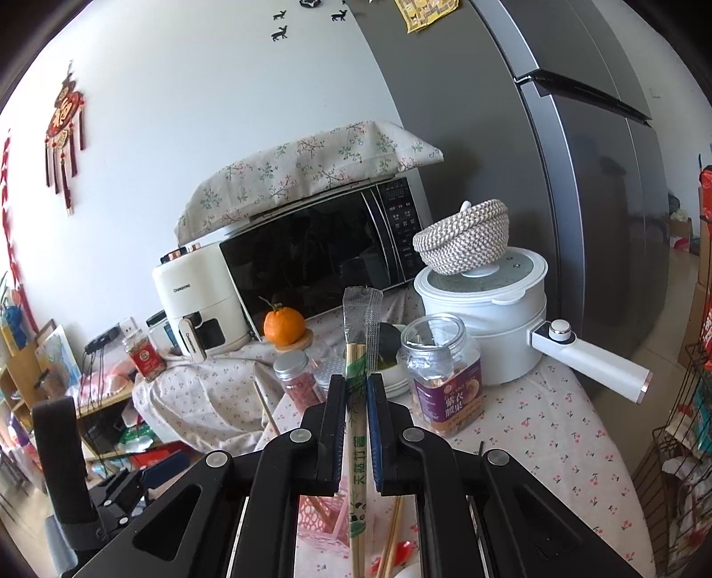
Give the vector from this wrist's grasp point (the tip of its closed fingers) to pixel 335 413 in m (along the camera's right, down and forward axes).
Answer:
(-0.009, -0.002, -0.039)

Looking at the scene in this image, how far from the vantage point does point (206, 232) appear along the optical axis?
46.5 centimetres

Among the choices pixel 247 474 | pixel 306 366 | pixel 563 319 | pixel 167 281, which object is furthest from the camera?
pixel 167 281

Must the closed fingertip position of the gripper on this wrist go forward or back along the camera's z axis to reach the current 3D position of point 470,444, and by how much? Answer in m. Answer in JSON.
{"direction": "forward", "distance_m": 0.205}

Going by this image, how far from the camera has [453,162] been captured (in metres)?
0.622

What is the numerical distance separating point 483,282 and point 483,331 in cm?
7.4

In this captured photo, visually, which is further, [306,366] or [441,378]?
[306,366]

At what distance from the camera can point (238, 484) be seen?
62 millimetres

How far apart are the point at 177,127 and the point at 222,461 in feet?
3.509

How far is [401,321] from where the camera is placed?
69.9 cm

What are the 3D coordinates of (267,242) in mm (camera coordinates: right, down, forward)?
(-191, -147, 543)

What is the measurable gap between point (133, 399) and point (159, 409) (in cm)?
11.9

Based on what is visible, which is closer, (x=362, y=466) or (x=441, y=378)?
(x=362, y=466)

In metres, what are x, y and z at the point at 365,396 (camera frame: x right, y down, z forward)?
(0.003, 0.035, 0.112)

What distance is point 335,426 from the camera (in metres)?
0.084

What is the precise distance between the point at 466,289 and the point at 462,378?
0.427 feet

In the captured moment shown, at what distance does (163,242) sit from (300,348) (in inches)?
27.47

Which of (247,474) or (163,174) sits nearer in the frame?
(247,474)

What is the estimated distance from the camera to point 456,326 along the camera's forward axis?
33.8cm

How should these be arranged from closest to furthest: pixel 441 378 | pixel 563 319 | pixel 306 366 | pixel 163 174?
pixel 441 378 → pixel 306 366 → pixel 563 319 → pixel 163 174

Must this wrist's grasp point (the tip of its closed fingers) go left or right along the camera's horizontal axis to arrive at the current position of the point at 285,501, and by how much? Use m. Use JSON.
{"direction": "left", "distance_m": 0.019}

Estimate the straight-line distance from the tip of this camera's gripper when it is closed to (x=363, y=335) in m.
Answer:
0.028

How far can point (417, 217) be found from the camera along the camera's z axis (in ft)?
1.937

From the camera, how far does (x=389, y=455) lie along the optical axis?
72mm

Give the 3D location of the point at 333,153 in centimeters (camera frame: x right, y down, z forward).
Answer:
(-5.1, -32.8, 49.4)

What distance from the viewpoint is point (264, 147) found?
2.423 feet

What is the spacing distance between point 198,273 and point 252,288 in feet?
0.545
